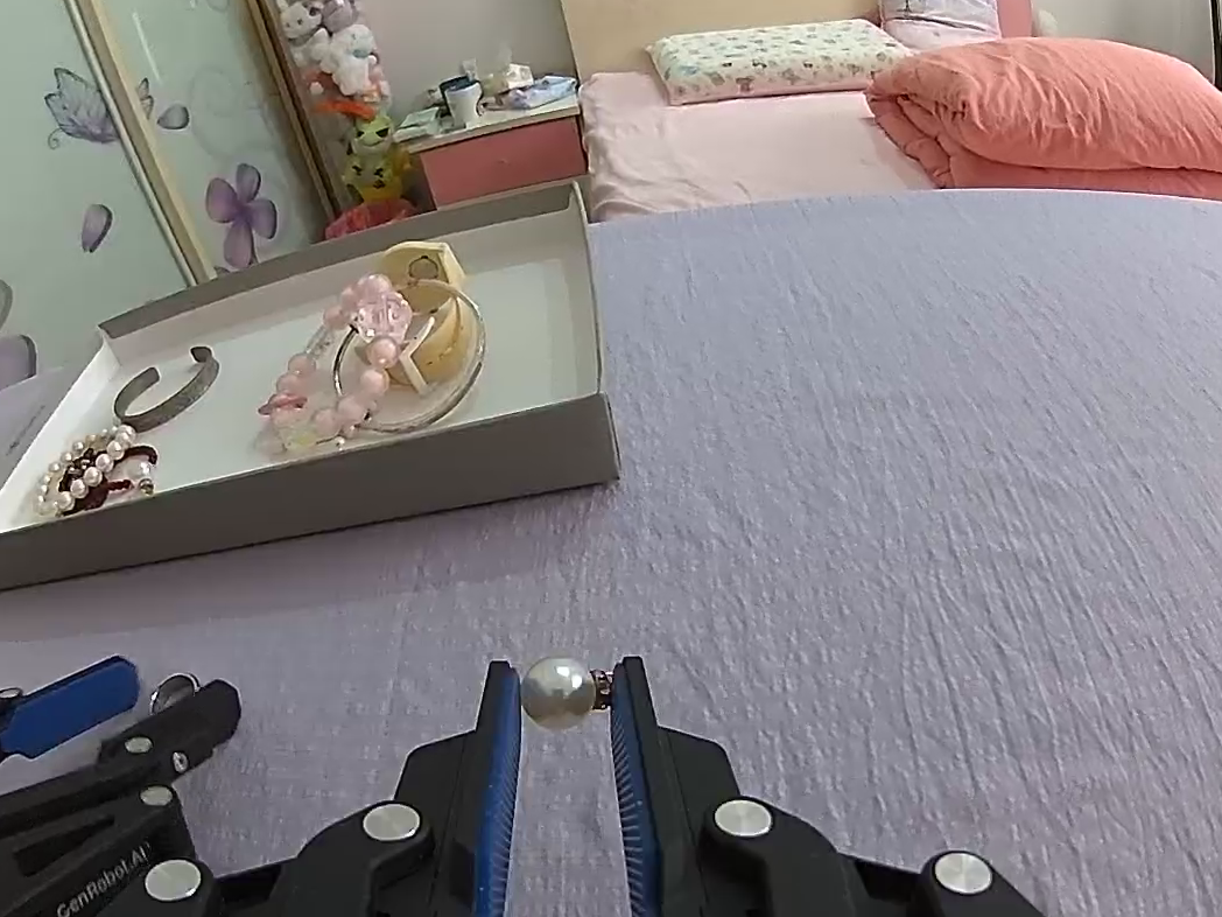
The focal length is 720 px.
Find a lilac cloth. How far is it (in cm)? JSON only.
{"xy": [1069, 537], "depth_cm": 18.0}
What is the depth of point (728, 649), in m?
0.184
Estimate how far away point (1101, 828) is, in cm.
12.1
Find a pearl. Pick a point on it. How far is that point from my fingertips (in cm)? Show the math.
Where the fingertips would meet: at (572, 701), depth ≈ 12.9 cm
Pearl: at (557, 690), depth ≈ 12.2 cm
Forward = object depth − fingertip depth = 12.2 − 12.9 = -0.7 cm
Right of the fingertips ≈ -0.3 cm
Down from the fingertips ≈ -0.4 cm
Distance = √(forward² + right² + down²) = √((-0.7)² + (-0.3)² + (-0.4)²) = 0.9 cm
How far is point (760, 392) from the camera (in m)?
0.256
